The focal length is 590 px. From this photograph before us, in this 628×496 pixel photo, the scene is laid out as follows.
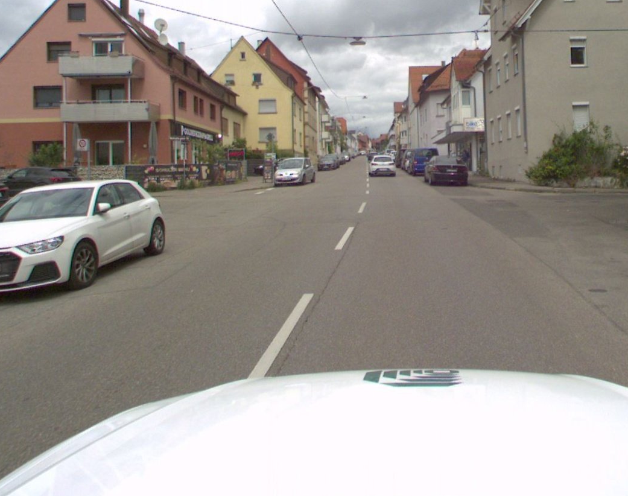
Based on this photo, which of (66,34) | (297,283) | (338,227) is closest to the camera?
(297,283)

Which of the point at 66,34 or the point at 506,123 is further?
the point at 66,34

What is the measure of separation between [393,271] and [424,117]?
64.9 meters

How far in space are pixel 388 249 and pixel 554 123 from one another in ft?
60.6

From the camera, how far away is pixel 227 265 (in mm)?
9146

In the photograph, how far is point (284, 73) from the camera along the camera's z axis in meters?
61.5

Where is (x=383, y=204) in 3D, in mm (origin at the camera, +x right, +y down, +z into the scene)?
(2183, -1291, 17575)

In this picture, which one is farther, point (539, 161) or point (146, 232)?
point (539, 161)

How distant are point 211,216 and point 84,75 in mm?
22676

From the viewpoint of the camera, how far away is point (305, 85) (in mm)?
74753

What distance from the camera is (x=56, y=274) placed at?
8095mm

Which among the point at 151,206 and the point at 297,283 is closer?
the point at 297,283

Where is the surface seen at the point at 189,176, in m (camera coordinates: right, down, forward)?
(-6.32, -3.86, 32.19)

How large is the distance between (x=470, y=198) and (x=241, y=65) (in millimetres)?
45184

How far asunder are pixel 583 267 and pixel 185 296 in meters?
5.01

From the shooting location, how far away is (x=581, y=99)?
79.3 feet

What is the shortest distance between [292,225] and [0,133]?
32.0 metres

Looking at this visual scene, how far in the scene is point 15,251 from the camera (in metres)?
7.90

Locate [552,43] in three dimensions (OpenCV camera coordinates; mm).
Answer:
(10756, -8937, 23976)

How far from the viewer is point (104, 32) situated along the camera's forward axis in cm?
3771

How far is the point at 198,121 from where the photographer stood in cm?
4397

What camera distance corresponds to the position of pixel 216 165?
110 ft

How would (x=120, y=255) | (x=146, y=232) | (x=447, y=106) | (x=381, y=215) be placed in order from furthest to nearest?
(x=447, y=106) > (x=381, y=215) > (x=146, y=232) > (x=120, y=255)
